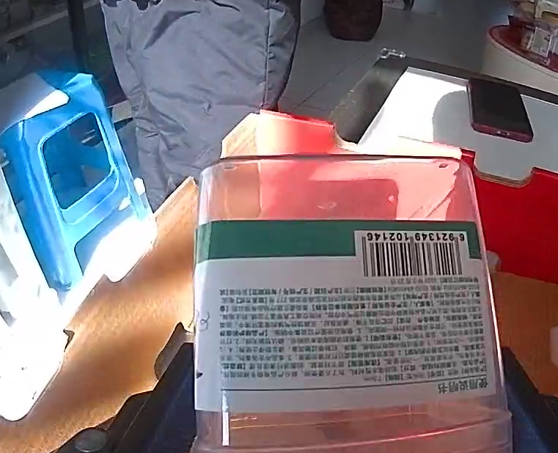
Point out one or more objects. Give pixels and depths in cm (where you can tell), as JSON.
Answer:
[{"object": "red carton", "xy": [535, 224], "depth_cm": 23.7}, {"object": "clear tub", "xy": [343, 333]}]

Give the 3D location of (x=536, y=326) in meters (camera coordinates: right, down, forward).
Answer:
(0.162, 0.065, 0.247)

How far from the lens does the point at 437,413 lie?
0.278 feet

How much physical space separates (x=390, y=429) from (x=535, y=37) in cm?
160.0

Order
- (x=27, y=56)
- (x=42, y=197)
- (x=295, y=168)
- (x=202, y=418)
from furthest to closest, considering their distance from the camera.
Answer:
(x=27, y=56), (x=42, y=197), (x=295, y=168), (x=202, y=418)

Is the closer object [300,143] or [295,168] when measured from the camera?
[295,168]

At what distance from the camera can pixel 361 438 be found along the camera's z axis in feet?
0.275

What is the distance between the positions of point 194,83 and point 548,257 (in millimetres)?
397

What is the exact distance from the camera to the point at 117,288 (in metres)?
0.201

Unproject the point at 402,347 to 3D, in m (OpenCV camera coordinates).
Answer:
(0.026, 0.026, 0.090)

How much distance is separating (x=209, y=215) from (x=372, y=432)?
0.060m

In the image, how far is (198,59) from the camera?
0.462 metres

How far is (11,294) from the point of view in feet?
2.904

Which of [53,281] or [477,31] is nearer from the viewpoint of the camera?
[53,281]

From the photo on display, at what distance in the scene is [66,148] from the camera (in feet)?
3.729

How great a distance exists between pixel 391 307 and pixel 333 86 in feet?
6.385

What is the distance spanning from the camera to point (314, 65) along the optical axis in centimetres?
211.4

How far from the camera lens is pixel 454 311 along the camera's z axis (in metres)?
0.093
